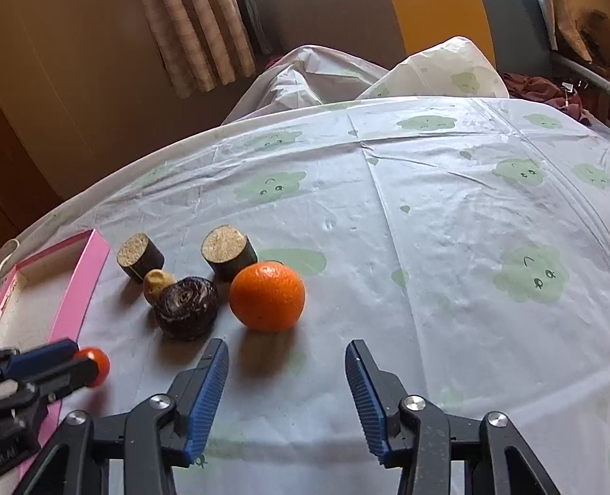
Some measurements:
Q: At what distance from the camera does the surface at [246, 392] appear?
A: About 13.9 cm
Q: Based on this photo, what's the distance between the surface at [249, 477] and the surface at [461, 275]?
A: About 16.1 cm
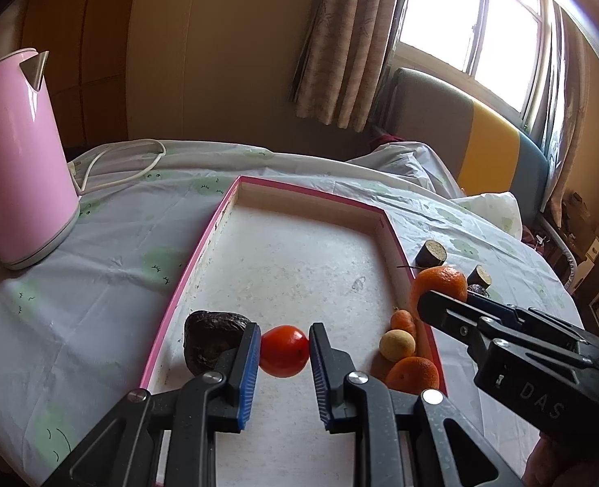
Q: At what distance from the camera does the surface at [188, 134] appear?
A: About 123.3 cm
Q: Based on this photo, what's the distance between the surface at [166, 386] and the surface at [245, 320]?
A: About 6.9 cm
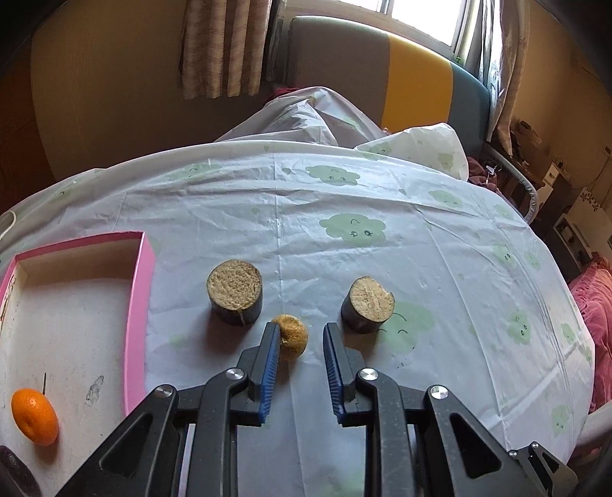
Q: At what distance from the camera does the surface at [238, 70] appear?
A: About 59.5 cm
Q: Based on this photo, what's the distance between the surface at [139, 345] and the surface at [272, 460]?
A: About 10.3 cm
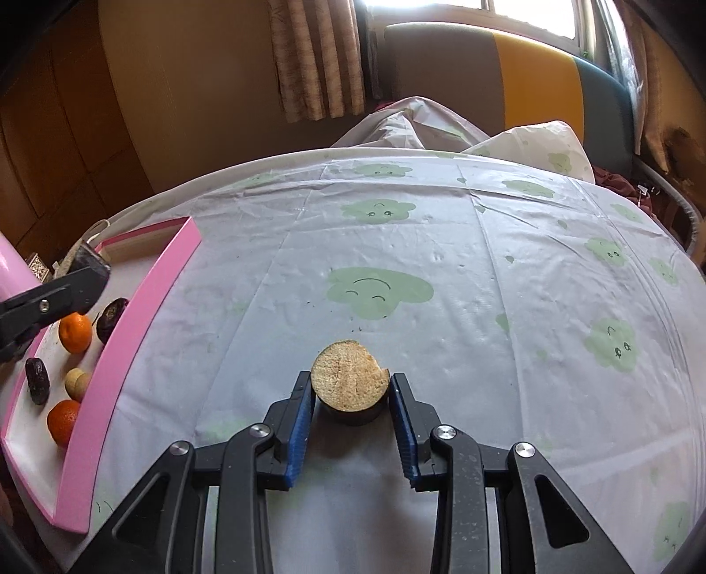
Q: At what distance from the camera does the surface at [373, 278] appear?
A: About 18.2 cm
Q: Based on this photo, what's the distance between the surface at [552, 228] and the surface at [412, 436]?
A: About 24.0 cm
